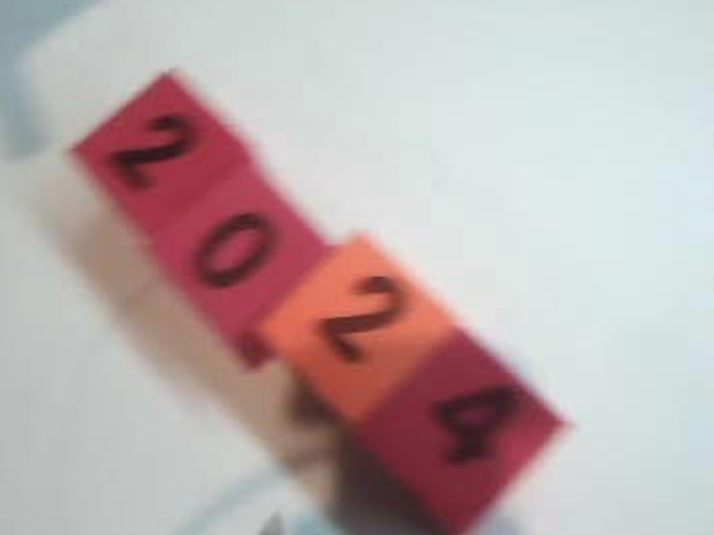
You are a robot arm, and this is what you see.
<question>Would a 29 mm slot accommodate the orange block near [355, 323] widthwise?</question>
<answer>no</answer>
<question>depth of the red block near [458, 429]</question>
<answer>296 mm</answer>
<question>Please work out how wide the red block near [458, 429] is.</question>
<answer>49 mm</answer>
